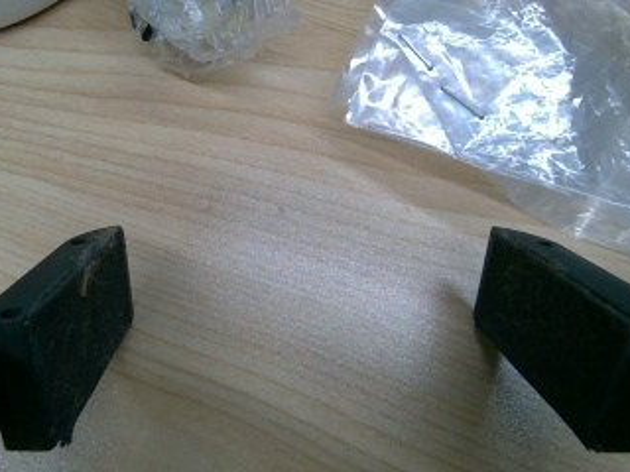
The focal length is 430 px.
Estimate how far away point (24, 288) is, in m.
0.065
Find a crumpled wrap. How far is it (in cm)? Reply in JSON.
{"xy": [207, 30], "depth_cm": 12.4}
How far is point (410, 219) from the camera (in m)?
0.113
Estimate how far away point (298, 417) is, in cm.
9.1
